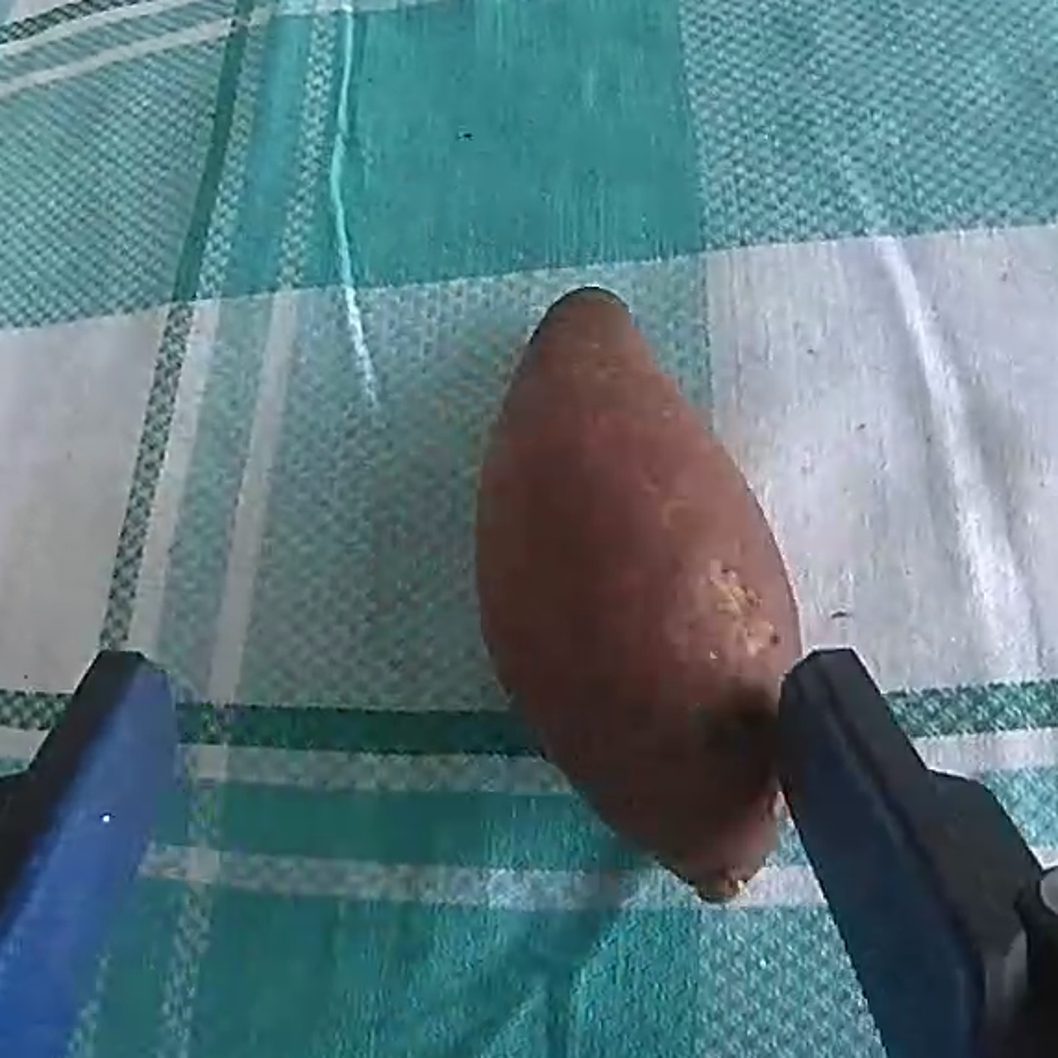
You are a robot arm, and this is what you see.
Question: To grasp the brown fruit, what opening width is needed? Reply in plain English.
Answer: roughly 1.4 inches

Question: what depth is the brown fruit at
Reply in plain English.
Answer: I'd estimate 4.9 inches.

